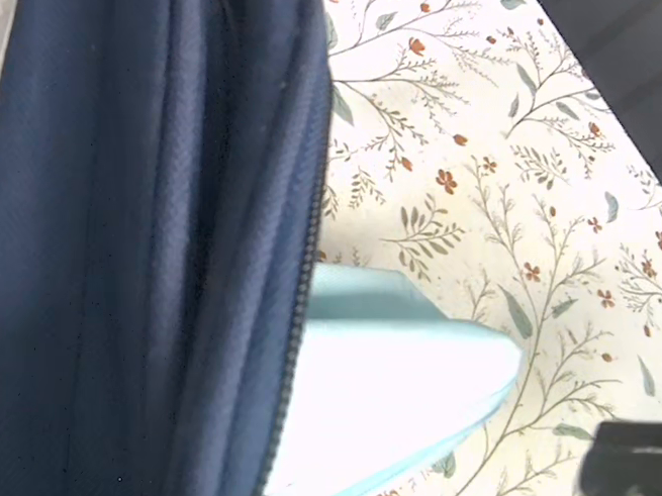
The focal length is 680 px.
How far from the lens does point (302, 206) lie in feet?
0.30

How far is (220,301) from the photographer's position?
84 millimetres

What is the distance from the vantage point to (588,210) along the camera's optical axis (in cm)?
55.4

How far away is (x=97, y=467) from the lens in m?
0.10

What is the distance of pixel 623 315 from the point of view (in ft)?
1.73

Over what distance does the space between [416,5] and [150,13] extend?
0.47 meters

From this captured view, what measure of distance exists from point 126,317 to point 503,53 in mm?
533

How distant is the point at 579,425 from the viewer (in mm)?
465

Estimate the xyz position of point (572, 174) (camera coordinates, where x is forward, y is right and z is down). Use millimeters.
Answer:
(561, 169, -52)

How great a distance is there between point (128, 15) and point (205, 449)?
7.1 cm

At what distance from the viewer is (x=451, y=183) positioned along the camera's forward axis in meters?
0.49

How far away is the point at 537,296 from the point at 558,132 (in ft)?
0.47

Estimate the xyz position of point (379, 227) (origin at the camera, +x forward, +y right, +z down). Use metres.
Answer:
(0.439, 0.025, -0.012)

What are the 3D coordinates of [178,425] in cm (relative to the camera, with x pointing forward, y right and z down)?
(7.9, -1.8, 2.0)

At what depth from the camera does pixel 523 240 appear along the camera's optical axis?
0.50 metres

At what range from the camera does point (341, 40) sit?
48.5 cm

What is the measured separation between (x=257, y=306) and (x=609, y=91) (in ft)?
2.17

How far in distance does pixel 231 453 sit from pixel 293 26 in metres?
0.06
